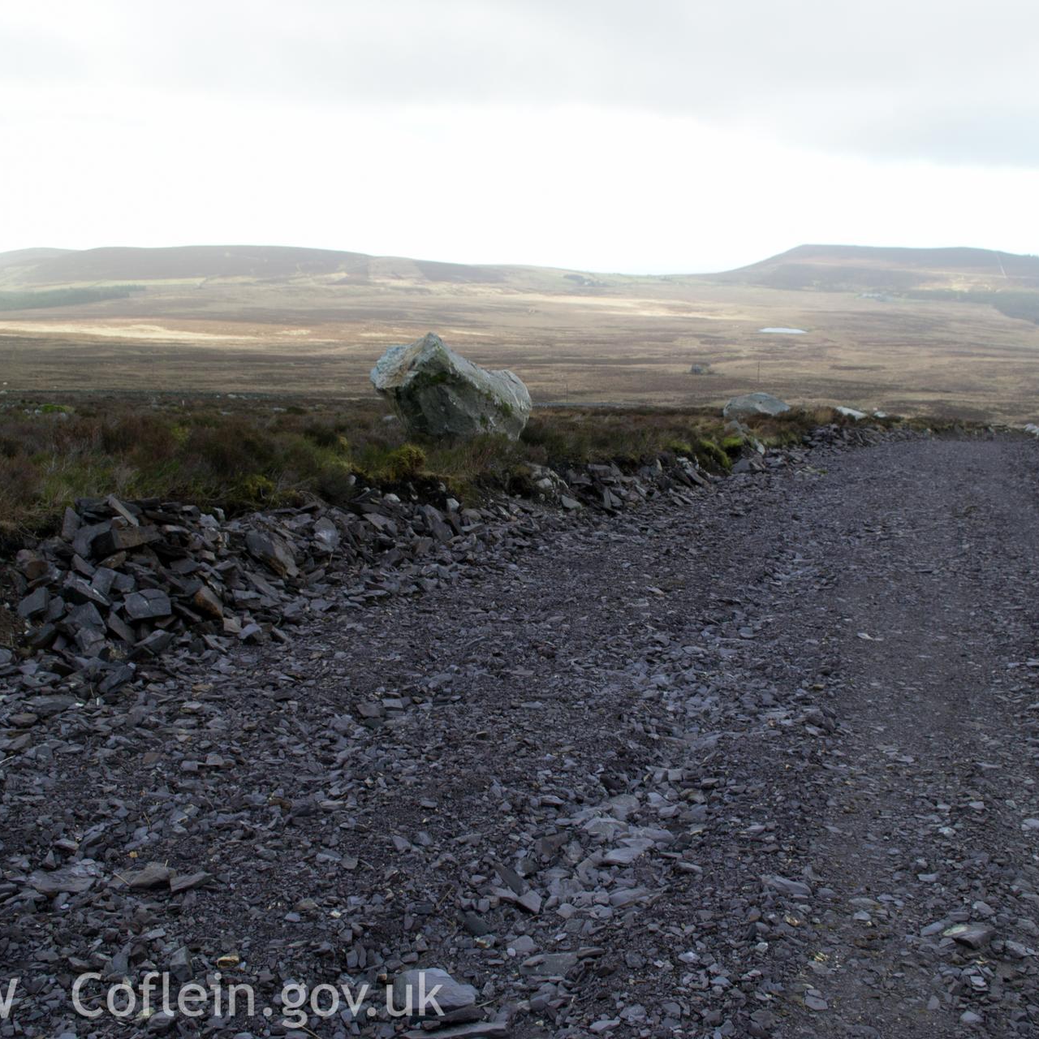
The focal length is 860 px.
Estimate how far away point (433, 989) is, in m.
3.498
